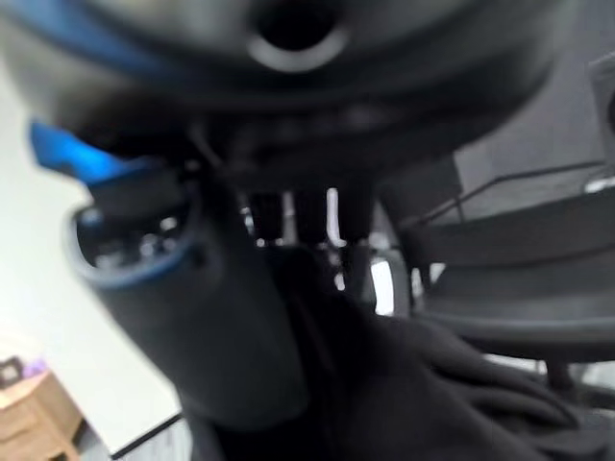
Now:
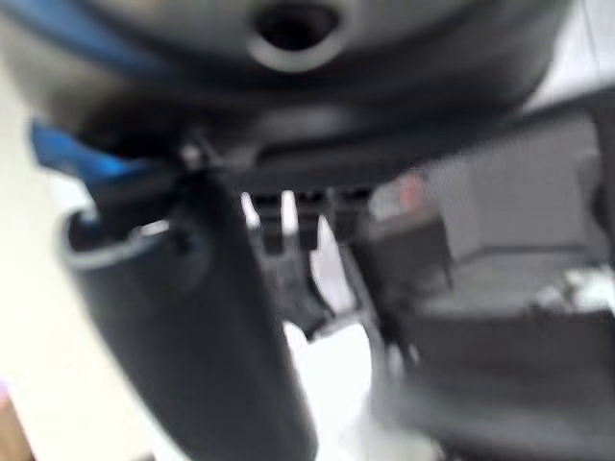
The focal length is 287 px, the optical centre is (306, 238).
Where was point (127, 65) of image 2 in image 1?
on the gripper
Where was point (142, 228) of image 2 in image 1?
moved
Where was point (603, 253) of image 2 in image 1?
out of view
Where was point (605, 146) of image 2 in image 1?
out of view
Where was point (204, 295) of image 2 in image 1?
on the gripper
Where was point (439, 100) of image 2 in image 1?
on the gripper
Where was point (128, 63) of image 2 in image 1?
on the gripper
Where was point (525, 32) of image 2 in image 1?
on the gripper
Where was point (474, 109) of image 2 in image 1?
on the gripper
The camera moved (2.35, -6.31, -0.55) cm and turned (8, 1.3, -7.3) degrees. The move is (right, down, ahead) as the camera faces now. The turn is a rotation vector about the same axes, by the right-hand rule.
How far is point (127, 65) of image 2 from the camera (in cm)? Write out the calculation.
Same point in image 1: it moves with the camera, so can't triangulate
Estimated depth ~ 4.4 cm
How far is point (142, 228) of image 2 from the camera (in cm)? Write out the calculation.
Same point in image 1: it moved, so can't triangulate
Estimated depth ~ 5.8 cm
